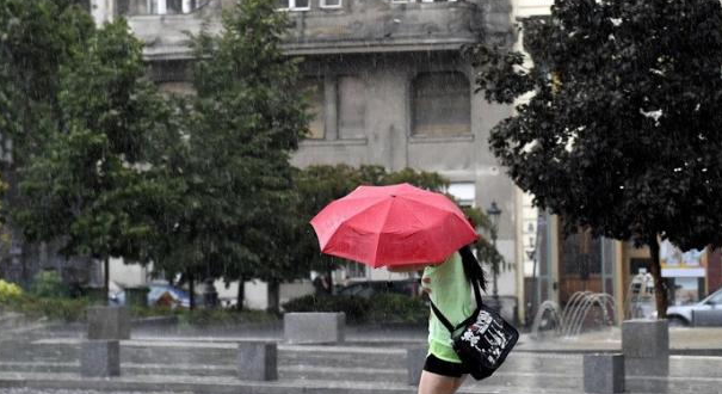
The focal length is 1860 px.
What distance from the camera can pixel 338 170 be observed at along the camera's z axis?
43.4m

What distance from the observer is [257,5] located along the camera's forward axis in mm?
41407

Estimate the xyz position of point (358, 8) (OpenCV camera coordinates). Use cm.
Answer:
(-6, -477, 4716)

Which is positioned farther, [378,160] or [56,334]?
[378,160]

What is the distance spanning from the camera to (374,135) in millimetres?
48355

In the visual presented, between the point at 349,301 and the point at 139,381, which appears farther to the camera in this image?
the point at 349,301

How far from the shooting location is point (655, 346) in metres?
26.7

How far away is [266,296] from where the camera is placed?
47437 millimetres

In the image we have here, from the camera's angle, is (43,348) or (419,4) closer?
(43,348)

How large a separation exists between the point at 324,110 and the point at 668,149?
21.8m

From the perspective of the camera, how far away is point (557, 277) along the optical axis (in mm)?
47583

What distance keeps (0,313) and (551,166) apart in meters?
15.1

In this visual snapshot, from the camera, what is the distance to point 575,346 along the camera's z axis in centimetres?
3344

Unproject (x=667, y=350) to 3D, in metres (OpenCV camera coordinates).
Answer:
(4.43, 2.21, 26.90)

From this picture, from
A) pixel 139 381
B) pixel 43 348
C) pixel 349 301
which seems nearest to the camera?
pixel 139 381

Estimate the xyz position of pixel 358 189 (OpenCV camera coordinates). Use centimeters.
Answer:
(-1, -5, 1093)

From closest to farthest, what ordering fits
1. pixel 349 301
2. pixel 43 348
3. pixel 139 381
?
pixel 139 381 < pixel 43 348 < pixel 349 301

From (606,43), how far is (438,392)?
18118mm

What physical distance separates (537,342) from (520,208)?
11409mm

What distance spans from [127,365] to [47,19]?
66.5 feet

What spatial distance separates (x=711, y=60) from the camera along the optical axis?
27615mm

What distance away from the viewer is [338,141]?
48.5 meters

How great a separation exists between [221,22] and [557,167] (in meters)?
18.7
